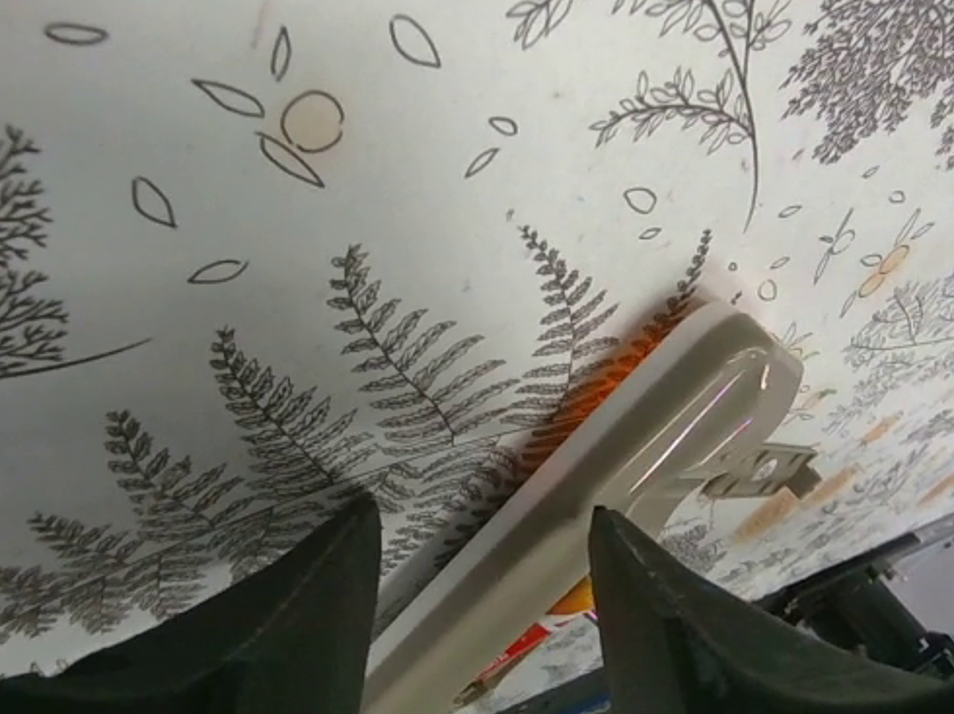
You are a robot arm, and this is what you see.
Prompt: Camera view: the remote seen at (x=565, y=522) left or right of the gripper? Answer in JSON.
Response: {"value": "right"}

